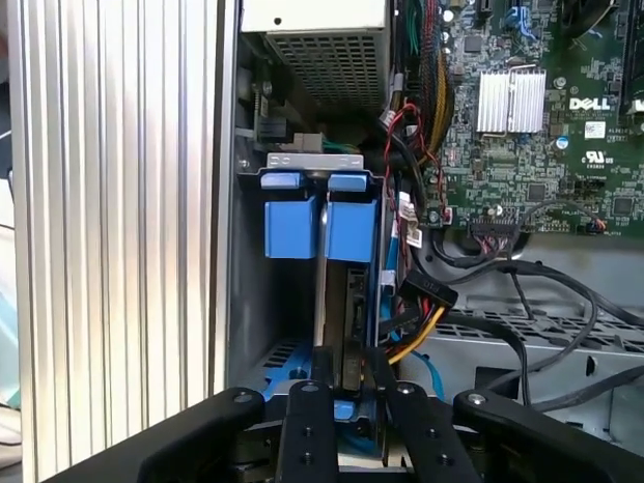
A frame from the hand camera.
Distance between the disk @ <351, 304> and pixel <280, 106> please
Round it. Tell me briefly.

approx 11 centimetres

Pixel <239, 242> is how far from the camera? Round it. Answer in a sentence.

That's 20 centimetres.

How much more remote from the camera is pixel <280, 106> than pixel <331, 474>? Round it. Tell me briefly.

Around 15 centimetres deeper.

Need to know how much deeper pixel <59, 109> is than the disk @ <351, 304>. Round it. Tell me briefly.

Close to 20 centimetres.

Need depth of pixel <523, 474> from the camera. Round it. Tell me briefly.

Approximately 9 centimetres.

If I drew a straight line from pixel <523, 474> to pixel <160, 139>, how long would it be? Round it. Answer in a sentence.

It comes to 37 centimetres.

